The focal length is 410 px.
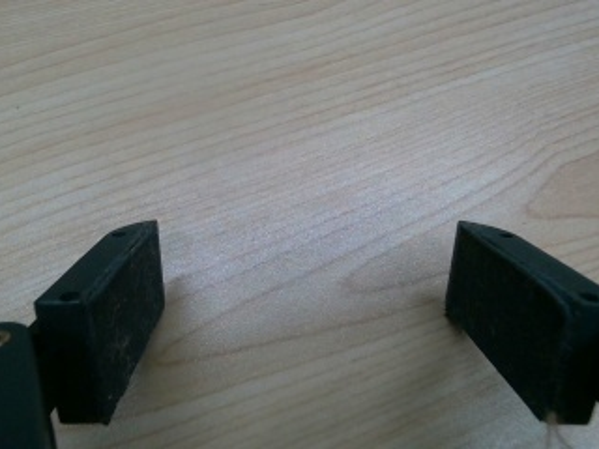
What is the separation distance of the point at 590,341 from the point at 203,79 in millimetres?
132

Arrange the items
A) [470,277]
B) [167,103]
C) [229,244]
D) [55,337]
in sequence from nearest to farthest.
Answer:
[55,337] → [470,277] → [229,244] → [167,103]

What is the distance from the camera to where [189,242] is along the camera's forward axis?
0.11m

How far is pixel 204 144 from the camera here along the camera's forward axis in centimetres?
13.0

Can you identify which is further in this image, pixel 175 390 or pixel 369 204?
pixel 369 204

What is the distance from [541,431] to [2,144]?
171 mm

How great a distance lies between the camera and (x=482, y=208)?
0.408ft

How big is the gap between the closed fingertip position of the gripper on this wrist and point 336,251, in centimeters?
1.0

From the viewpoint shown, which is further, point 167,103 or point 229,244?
point 167,103

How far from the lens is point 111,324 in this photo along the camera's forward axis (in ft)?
0.22

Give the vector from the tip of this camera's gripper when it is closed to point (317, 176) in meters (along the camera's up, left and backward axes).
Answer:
(0.022, -0.005, -0.012)

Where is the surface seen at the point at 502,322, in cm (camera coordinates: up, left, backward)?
(-1.8, -3.7, -7.7)

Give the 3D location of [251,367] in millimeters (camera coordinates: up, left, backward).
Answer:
(-35, 12, -98)

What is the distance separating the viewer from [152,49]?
150mm

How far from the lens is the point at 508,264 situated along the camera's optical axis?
0.248ft

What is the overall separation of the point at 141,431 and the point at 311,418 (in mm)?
39

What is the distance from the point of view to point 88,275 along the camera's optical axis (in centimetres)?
6.6

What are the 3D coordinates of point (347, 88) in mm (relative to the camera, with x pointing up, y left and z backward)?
(48, -17, -145)

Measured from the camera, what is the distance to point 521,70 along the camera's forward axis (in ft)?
0.51

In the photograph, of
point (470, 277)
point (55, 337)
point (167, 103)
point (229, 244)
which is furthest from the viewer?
point (167, 103)

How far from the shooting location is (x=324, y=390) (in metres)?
0.10

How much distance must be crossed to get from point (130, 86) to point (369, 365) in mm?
121

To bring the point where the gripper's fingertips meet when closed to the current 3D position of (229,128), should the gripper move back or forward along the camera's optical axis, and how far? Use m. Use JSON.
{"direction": "forward", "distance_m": 0.020}

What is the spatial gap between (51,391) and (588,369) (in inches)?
3.33

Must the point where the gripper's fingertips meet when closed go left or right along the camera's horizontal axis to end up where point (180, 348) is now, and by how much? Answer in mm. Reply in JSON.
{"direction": "left", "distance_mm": 30}

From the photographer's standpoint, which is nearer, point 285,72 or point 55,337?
point 55,337

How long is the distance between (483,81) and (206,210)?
11.0 centimetres
